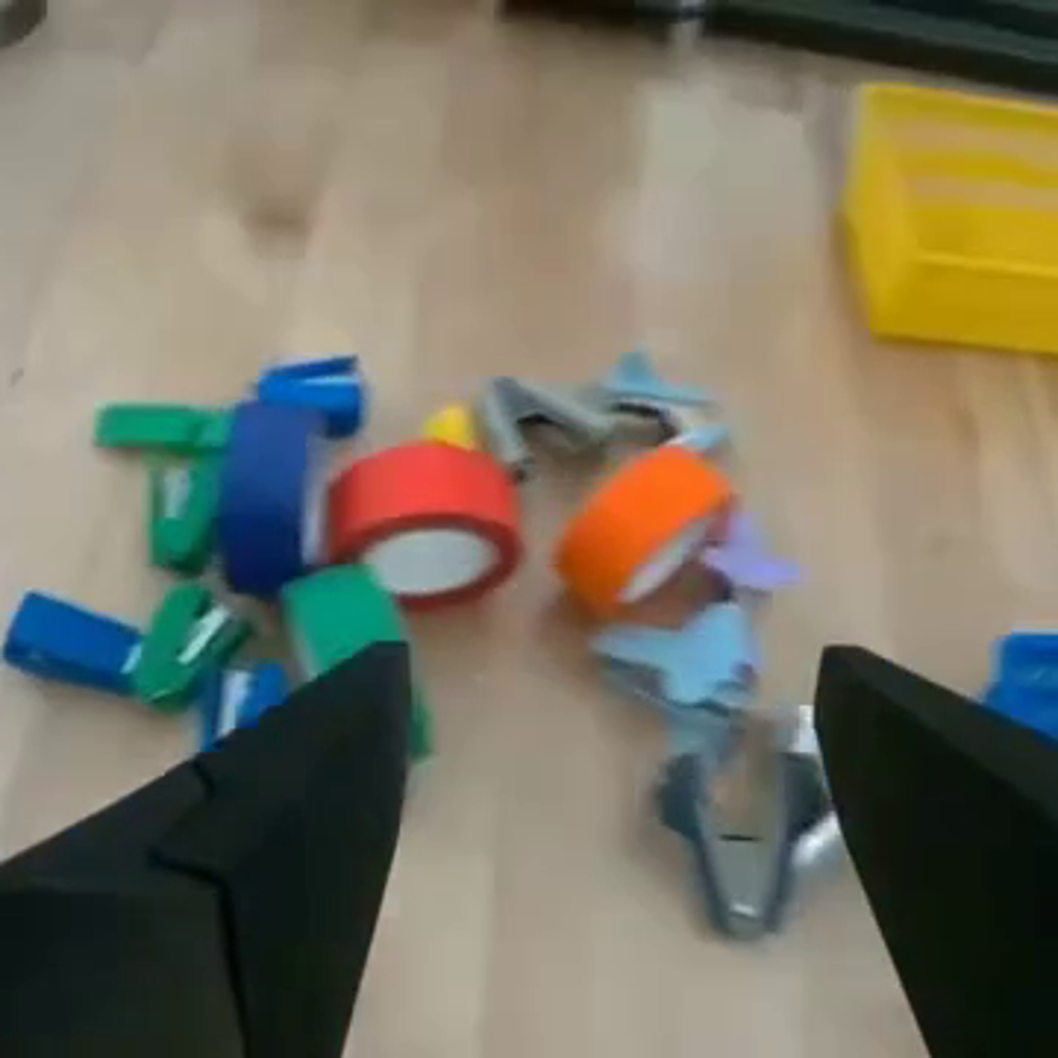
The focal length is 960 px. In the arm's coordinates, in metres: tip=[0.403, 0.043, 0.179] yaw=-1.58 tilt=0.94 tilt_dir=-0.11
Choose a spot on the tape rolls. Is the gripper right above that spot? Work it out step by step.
Tape rolls: at (415, 515)
Spot straight below the gripper: (484, 958)
Offset right in the picture ≈ -0.028 m
Offset up in the picture ≈ 0.108 m
Picture right, in the arm's axes = (cos(yaw), sin(yaw)) = (cos(-1.58), sin(-1.58)) = (-0.009, -1.000)
Picture up, in the arm's axes = (-sin(yaw), cos(yaw)) = (1.000, -0.009)
Move = offset right × picture right + offset up × picture up = -0.028 × (-0.009, -1.000) + 0.108 × (1.000, -0.009) = (0.108, 0.027) m
New position = tip + move = (0.403, 0.043) + (0.108, 0.027) = (0.511, 0.070) m
Distance to move = √(0.108² + 0.027²) = 0.111 m
Lined up (within 0.02 m)? 0.111 ≥ 0.02, so no
